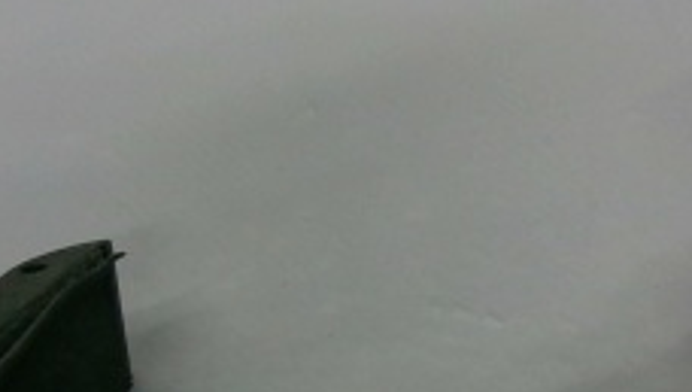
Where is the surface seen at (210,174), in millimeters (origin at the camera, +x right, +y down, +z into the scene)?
(-23, -3, 113)

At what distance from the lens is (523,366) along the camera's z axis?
0.309 ft

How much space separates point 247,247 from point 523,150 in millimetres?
49

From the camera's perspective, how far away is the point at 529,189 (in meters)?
0.108

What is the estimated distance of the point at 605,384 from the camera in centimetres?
9.2

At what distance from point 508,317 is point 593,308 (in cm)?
1.3

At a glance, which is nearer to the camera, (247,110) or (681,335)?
(681,335)

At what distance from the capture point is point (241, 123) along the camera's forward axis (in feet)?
0.387

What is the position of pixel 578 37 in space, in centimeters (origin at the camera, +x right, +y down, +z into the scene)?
(4.4, -3.0, 12.3)

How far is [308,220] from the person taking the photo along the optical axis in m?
0.108

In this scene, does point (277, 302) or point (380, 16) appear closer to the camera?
point (277, 302)

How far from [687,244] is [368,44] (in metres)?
0.066

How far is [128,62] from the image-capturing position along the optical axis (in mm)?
126

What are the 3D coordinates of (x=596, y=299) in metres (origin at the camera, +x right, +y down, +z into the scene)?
(0.039, 0.016, 0.098)

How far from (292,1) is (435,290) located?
65 millimetres

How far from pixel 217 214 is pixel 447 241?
0.038 m

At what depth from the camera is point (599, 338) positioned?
0.095m

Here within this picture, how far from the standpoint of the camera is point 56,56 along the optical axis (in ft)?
0.418

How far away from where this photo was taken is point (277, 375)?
0.316ft

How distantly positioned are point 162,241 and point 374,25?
5.6 centimetres
